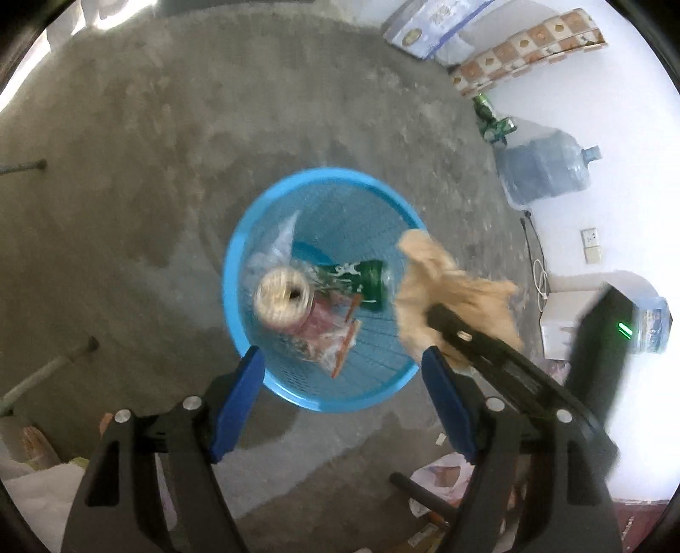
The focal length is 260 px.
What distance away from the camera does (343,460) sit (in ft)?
1.515

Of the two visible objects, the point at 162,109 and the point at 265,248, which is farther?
the point at 162,109

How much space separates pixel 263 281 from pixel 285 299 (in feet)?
0.091

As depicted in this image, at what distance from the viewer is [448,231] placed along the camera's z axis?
0.637 meters

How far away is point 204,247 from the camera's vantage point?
365 mm

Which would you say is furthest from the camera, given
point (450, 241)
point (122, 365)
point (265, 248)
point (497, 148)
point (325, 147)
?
point (497, 148)

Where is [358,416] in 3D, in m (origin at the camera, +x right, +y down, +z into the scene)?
(0.037, 0.261, 0.482)

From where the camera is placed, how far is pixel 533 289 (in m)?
0.929

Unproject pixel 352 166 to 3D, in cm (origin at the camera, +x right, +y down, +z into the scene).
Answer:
(2.7, -24.9, 50.3)

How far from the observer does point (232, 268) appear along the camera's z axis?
19.3 centimetres

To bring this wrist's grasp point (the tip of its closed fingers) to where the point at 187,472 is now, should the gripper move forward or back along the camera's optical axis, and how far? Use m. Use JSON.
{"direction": "back", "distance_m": 0.083}

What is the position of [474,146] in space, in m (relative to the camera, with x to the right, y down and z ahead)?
(0.495, -0.513, 0.769)

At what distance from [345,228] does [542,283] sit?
1.197 metres

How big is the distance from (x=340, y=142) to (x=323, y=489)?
737 mm

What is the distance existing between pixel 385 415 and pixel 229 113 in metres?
0.692

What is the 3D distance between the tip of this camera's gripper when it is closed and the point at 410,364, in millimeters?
186

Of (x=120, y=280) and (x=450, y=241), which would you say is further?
(x=450, y=241)

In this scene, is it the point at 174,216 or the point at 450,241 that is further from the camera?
the point at 450,241

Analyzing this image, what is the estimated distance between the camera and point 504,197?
84.3cm

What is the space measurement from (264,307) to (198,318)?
0.611 feet

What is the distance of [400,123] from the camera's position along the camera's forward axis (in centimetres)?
58.8

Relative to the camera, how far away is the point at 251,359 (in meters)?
0.108

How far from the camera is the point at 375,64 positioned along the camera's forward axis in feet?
1.871

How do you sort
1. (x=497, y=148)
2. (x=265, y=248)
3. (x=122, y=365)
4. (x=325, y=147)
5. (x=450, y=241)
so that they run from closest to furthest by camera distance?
(x=265, y=248)
(x=122, y=365)
(x=325, y=147)
(x=450, y=241)
(x=497, y=148)

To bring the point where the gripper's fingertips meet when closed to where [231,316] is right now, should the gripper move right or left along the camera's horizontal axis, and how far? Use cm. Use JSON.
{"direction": "left", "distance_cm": 8.3}

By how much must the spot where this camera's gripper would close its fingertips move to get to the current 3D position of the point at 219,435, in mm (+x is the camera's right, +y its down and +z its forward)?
(-38, 13, -63)

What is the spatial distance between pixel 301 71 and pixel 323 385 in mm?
644
